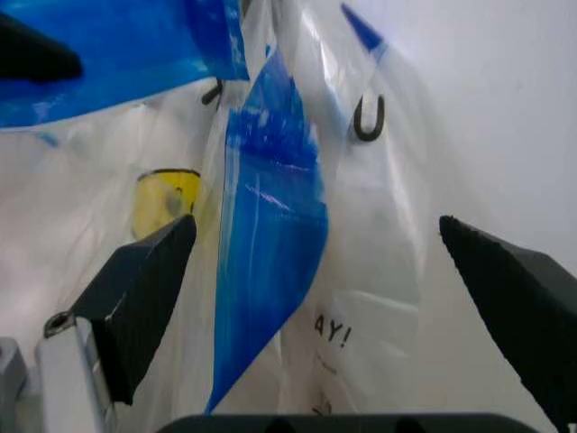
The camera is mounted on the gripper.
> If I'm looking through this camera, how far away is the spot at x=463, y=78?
Maybe 260 mm.
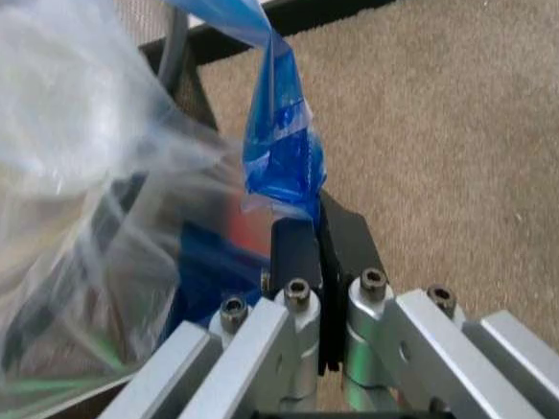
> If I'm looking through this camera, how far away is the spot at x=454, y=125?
Maybe 381 mm.
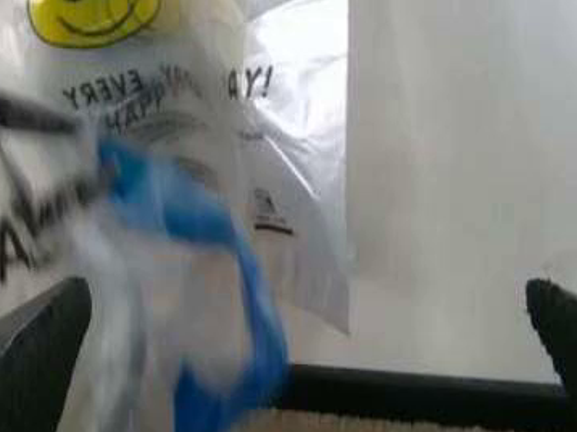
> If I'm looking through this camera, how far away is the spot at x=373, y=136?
Maybe 443 mm.
